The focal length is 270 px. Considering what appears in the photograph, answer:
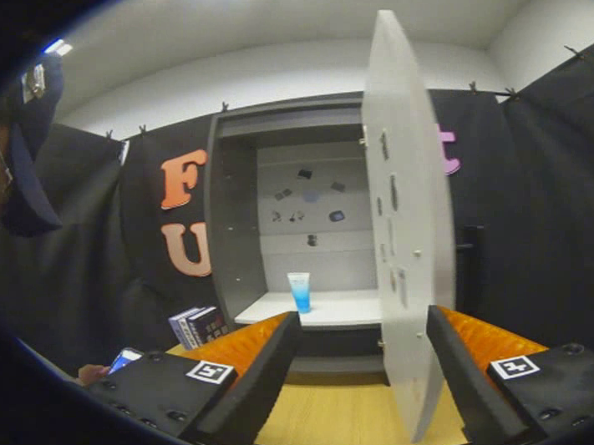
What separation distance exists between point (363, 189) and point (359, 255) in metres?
0.242

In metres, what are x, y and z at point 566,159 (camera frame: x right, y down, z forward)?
(1.006, -0.290, 0.637)

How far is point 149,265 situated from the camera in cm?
124.8

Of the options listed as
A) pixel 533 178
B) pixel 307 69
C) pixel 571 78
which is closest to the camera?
pixel 571 78

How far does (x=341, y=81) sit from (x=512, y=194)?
1402mm

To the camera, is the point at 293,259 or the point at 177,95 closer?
the point at 293,259

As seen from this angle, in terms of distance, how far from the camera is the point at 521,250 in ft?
2.841

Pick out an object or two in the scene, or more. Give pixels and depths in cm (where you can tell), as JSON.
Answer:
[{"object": "pale shelf", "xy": [340, 309], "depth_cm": 68.8}, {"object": "open grey cabinet", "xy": [231, 227], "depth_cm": 71.7}, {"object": "white cabinet door", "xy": [407, 227]}, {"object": "desk", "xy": [348, 419]}, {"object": "blue-tinted cup", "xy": [299, 291], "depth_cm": 68.6}]

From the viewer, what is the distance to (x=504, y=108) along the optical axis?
91.5cm

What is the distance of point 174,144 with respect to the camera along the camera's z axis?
1.269 m

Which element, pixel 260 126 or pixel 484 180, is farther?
pixel 484 180

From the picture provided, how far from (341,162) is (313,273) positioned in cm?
42.7

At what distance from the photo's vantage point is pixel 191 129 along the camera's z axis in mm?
1257

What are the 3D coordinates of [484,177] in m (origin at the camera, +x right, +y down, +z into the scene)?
(0.761, -0.220, 0.919)

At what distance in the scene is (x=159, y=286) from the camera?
1.237 m

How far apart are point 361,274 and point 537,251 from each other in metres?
0.806

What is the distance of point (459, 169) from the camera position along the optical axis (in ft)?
3.102

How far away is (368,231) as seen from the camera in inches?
33.49
